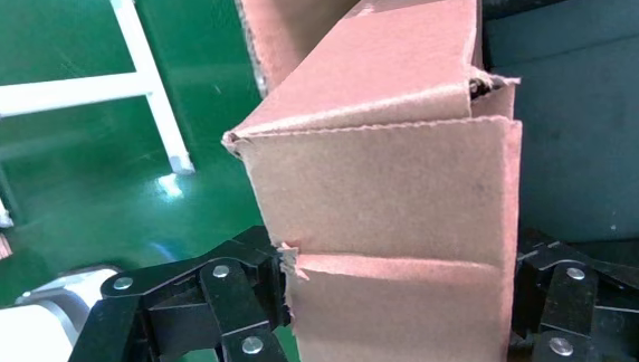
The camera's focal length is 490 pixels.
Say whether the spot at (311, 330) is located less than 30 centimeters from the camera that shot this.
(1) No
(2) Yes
(2)
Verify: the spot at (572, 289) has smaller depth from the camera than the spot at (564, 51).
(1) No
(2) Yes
(2)
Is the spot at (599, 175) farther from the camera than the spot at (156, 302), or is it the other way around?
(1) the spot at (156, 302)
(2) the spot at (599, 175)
(2)
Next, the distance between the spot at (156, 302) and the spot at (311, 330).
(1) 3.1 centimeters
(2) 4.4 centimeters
(2)
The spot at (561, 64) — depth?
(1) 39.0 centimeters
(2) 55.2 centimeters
(1)
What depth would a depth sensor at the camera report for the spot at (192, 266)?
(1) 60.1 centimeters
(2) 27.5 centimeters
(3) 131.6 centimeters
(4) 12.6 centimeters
(4)
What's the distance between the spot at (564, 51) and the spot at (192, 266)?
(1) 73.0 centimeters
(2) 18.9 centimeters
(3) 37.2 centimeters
(3)
